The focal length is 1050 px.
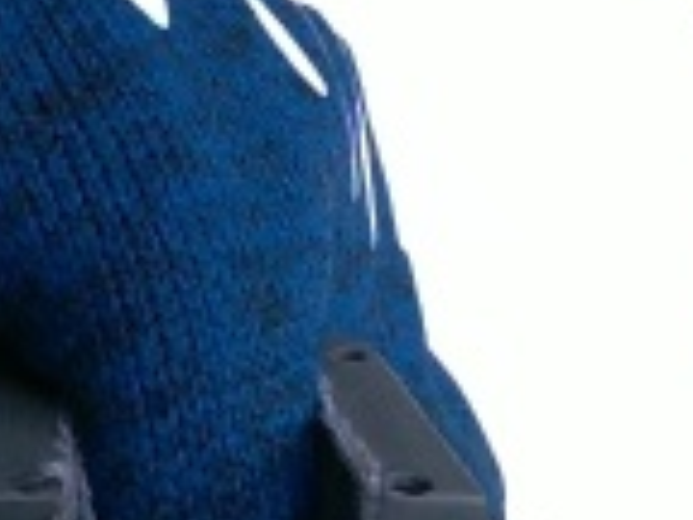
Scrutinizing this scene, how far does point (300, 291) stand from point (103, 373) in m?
0.02

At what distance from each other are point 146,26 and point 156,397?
0.04 metres

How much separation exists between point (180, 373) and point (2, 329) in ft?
0.06

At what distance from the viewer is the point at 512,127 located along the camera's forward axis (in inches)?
23.94

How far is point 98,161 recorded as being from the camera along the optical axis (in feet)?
0.28

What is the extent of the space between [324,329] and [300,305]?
0.01m

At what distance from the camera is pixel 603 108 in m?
0.66

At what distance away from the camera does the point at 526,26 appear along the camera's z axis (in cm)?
66.2

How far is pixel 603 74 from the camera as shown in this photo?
0.67 m

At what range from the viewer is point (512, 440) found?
0.49 m

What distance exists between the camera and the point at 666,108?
0.68 m

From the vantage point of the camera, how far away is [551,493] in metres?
0.49

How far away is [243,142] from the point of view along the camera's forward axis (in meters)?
0.10

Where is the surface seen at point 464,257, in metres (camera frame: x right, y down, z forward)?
(0.053, 0.000, 0.539)

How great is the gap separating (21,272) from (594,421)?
1.531ft

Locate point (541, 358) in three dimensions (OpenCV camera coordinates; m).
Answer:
(0.088, 0.048, 0.528)

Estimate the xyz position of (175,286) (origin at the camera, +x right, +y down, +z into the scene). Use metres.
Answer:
(-0.014, 0.002, 0.087)
